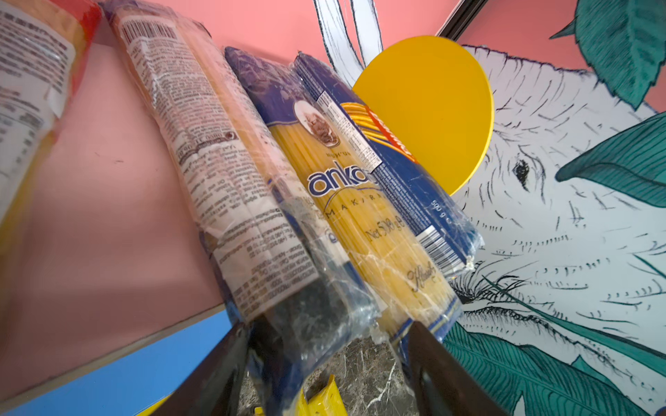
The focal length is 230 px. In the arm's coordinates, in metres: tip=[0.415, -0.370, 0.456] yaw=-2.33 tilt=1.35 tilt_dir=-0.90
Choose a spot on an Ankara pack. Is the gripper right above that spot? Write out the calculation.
Ankara pack: at (360, 201)
Going straight down, the gripper lands at: (327, 333)
Gap right in the image ≈ 0.023 m
Gap up in the image ≈ 0.082 m
Image right, in the arm's axes = (cos(yaw), sin(yaw)) = (cos(-2.33), sin(-2.33)) = (-0.688, -0.725)
Image up, in the arm's axes = (-sin(yaw), cos(yaw)) = (0.725, -0.688)
Move = gap right * image right + gap up * image up = 0.023 * (-0.688, -0.725) + 0.082 * (0.725, -0.688) = (0.044, -0.073) m
New position = tip + move = (0.415, -0.370) + (0.044, -0.073) = (0.459, -0.443) m
Length of the move = sqrt(0.044^2 + (-0.073)^2) = 0.085 m
Lined up (within 0.02 m)? 0.085 >= 0.02, so no
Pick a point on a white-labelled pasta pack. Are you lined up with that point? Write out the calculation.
White-labelled pasta pack: at (223, 187)
Going straight down, the gripper lands at: (327, 333)
Gap right in the image ≈ -0.059 m
Gap up in the image ≈ 0.050 m
Image right, in the arm's axes = (cos(yaw), sin(yaw)) = (cos(-2.33), sin(-2.33)) = (-0.688, -0.725)
Image up, in the arm's axes = (-sin(yaw), cos(yaw)) = (0.725, -0.688)
Move = gap right * image right + gap up * image up = -0.059 * (-0.688, -0.725) + 0.050 * (0.725, -0.688) = (0.077, 0.008) m
New position = tip + move = (0.415, -0.370) + (0.077, 0.008) = (0.492, -0.362) m
Length of the move = sqrt(0.077^2 + 0.008^2) = 0.077 m
Lined up (within 0.02 m)? 0.077 >= 0.02, so no
